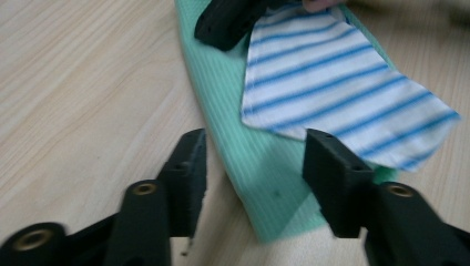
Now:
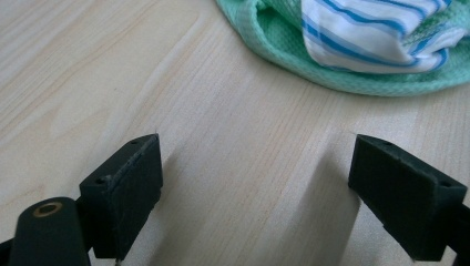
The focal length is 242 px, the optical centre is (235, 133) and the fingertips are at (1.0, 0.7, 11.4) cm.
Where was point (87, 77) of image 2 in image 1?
[70, 145]
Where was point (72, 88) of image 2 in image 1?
[57, 157]
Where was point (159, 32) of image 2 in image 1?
[137, 101]
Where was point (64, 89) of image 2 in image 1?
[49, 158]
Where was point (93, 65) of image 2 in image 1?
[76, 134]
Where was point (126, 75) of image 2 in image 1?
[108, 144]
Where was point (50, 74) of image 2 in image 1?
[34, 143]
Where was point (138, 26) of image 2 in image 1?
[118, 94]
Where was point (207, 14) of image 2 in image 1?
[181, 84]
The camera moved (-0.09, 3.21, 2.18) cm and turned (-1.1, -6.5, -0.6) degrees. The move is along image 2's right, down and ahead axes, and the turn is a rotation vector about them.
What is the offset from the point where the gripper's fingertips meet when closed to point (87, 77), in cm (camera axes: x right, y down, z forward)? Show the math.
In image 1: (70, 145)
Lens distortion: small
With the camera's turn undone = (70, 145) rotated by (1.1, 6.5, 0.6) degrees = (107, 138)
Disparity in y = 138 − 77 = 61 px
Pixels from centre = 138 − 133 = 5 px
Depth = (focal length × move down − pixels from centre × move ahead) / disparity = (242 × 3.21 − 5 × 2.18) / 61 = (776.82 − 10.9) / 61 = 765.92 / 61 = 12.6 cm
Right of the camera = (x − centre x) × depth / focal length = (87 − 235) × 12.6 / 242 = -7.7 cm
Down from the camera = (y − centre y) × depth / focal length = (77 − 133) × 12.6 / 242 = -2.9 cm
Offset = (right, down, depth) − fingertips = (-7.7, -2.9, 12.6) − (1.0, 0.7, 11.4) = (-8.7, -3.6, 1.2) cm
Between the fingers? no
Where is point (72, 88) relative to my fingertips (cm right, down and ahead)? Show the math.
In image 1: (57, 157)
Lens distortion: small
With the camera's turn undone = (57, 157) rotated by (1.1, 6.5, 0.6) degrees = (96, 149)
Disparity in y = 149 − 88 = 61 px
Pixels from centre = 149 − 133 = 16 px
Depth = (focal length × move down − pixels from centre × move ahead) / disparity = (242 × 3.21 − 16 × 2.18) / 61 = (776.82 − 34.88) / 61 = 741.94 / 61 = 12.2 cm
Right of the camera = (x − centre x) × depth / focal length = (72 − 235) × 12.2 / 242 = -8.2 cm
Down from the camera = (y − centre y) × depth / focal length = (88 − 133) × 12.2 / 242 = -2.3 cm
Offset = (right, down, depth) − fingertips = (-8.2, -2.3, 12.2) − (1.0, 0.7, 11.4) = (-9.2, -3.0, 0.8) cm
Between the fingers? no
